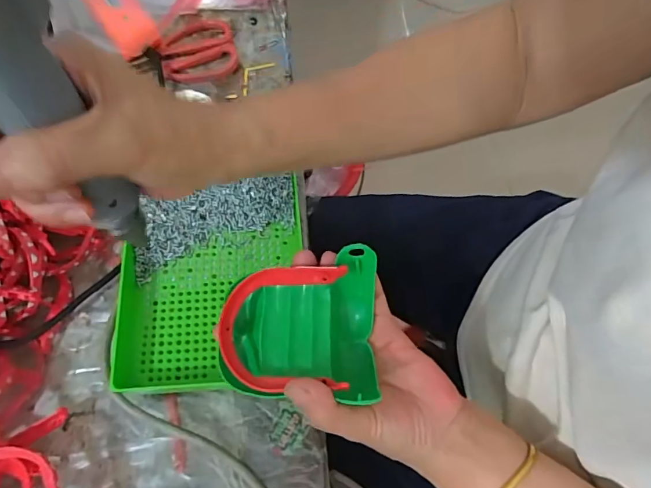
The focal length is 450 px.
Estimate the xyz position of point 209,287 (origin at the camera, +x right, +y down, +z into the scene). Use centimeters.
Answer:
(-10.0, 3.8, 37.8)

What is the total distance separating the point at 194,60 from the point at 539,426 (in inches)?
19.41

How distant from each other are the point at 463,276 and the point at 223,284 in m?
0.264

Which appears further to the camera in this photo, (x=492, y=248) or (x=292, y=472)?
(x=492, y=248)

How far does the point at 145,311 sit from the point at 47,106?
232mm

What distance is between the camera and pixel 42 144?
0.160 m

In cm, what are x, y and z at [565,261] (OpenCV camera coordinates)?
(16.2, 1.2, 31.5)

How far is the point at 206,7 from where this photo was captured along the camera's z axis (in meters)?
0.551

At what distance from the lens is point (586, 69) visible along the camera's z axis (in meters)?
0.289

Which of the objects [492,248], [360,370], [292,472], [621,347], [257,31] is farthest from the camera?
[257,31]

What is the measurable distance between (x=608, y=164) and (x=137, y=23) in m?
0.487

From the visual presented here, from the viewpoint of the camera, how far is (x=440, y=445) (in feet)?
0.910

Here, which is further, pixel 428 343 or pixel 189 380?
pixel 428 343

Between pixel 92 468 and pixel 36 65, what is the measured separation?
29.5cm

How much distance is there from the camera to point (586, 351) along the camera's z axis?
10.73 inches

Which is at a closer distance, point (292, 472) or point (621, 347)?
point (621, 347)

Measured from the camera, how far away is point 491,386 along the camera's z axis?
378 millimetres

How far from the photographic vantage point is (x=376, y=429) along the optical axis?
0.859 feet

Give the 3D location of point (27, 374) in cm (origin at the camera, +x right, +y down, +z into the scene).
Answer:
(-23.6, 10.4, 33.9)

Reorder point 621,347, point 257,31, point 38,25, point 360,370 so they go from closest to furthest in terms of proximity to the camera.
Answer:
point 38,25
point 621,347
point 360,370
point 257,31

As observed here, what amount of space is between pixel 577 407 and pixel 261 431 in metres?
0.217

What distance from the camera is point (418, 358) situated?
0.980 ft

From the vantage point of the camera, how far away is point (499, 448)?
282 millimetres
